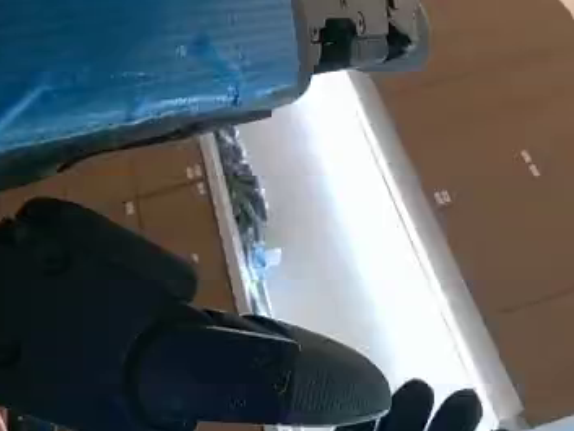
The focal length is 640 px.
- greater camera distance (the surface at [300, 290], the surface at [504, 10]): The surface at [504, 10].
- the surface at [298, 187] distance from lens: 2.32 meters.
- the surface at [500, 356] camera distance: 1.82 meters.
- the surface at [456, 135] / the surface at [547, 189] distance: 0.37 meters.
- distance between the surface at [300, 290] and the surface at [163, 207]: 0.52 meters.
